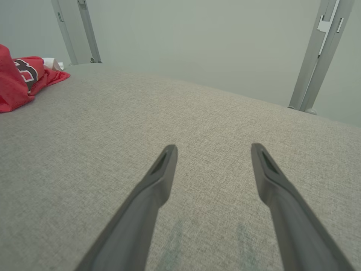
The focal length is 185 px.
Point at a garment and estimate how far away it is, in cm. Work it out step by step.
Pixel: (1, 79)
Endpoints: (3, 45), (20, 106)
Span in pixels = √((20 − 3)² + (106 − 45)²) = 63 px
Actual span ≈ 8.9 cm
Distance = focal length × actual span / span in pixels = 185 × 8.9 / 63 = 26.1 cm
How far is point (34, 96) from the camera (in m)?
0.300
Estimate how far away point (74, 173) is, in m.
0.179
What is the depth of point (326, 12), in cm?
46.5
